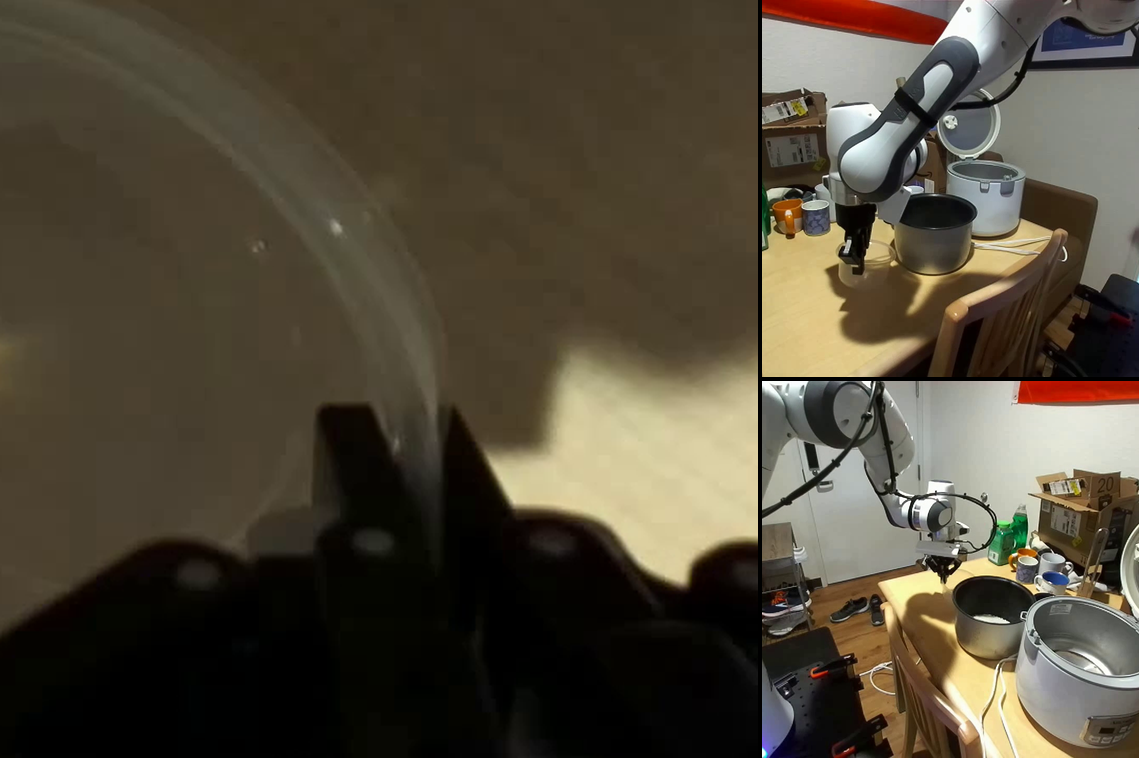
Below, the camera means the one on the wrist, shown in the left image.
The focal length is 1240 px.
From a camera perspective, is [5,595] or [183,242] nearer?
[183,242]

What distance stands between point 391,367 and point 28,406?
8.6cm

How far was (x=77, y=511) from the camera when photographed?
235mm

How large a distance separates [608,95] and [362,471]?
11.3 cm

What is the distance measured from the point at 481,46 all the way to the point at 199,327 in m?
0.07

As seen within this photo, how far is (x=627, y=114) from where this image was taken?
23.5cm

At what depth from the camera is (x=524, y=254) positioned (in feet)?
0.80

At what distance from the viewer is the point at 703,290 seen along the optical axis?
25.1 cm

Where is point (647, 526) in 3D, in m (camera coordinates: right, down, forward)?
(0.054, 0.030, 0.271)

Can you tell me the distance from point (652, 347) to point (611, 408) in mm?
14

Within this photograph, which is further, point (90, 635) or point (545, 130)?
point (545, 130)

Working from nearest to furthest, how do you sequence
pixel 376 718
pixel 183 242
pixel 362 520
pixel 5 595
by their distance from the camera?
pixel 376 718
pixel 362 520
pixel 183 242
pixel 5 595

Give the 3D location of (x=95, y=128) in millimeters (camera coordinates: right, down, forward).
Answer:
(-47, -42, 203)

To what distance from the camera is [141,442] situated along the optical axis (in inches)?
9.09

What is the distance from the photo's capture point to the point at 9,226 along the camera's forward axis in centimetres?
21.0

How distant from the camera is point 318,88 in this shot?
0.738 feet

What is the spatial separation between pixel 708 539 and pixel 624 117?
9.2 centimetres

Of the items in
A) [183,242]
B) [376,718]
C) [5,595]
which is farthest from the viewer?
[5,595]

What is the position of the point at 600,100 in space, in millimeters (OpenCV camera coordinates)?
(39, -50, 234)

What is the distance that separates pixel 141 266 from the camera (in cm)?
21.7

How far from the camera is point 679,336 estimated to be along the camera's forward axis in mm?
254

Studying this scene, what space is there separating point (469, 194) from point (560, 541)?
0.12 m

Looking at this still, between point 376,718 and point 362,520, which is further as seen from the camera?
point 362,520
